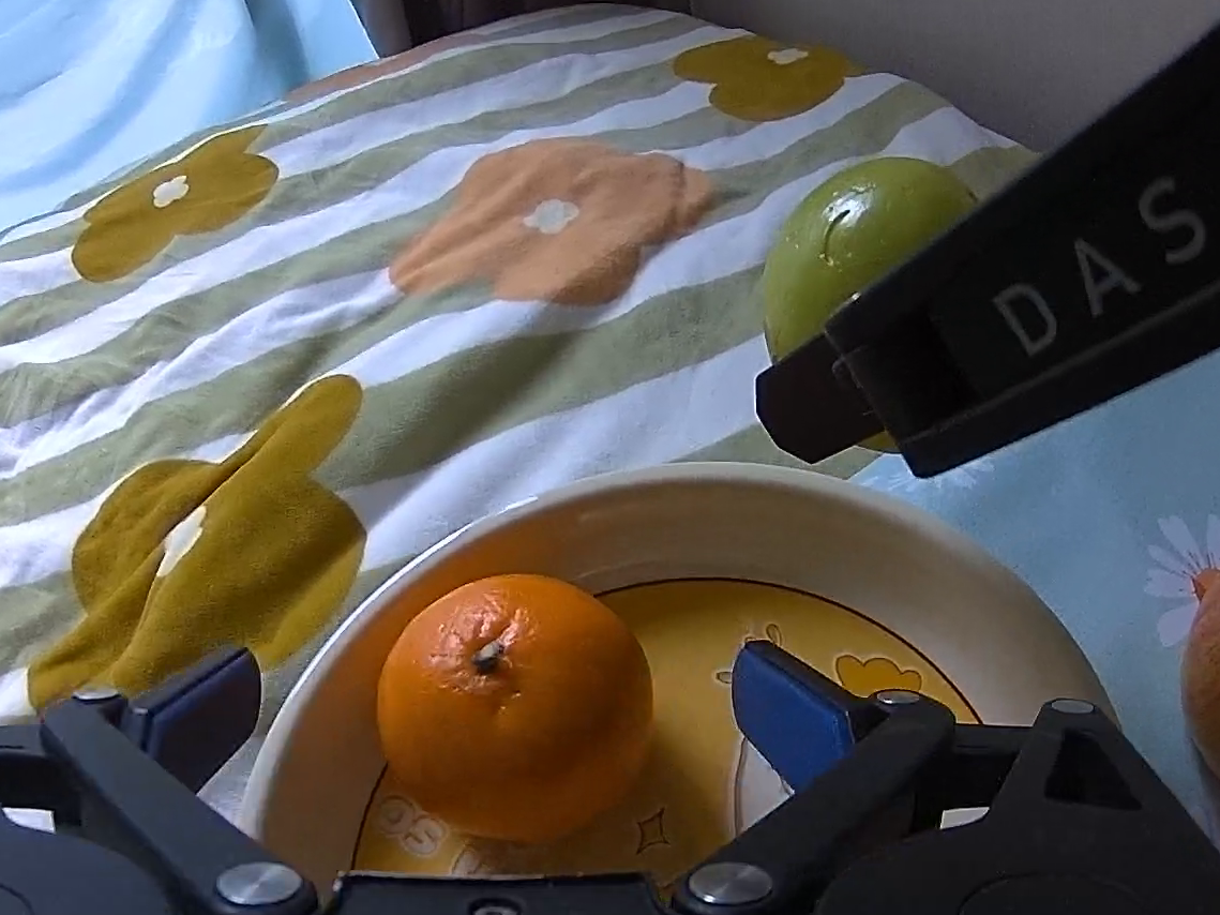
Is the light blue daisy cloth or the orange the nearer one? Use a full sentence. Of the light blue daisy cloth and the orange, the shallower in depth is the orange.
Is the green fruit or the cream bowl the nearer one? Use a full sentence. Of the green fruit and the cream bowl, the shallower in depth is the green fruit.
How wide is the orange, for grasping purposes? Tell me briefly. The true width of the orange is 5.9 centimetres.
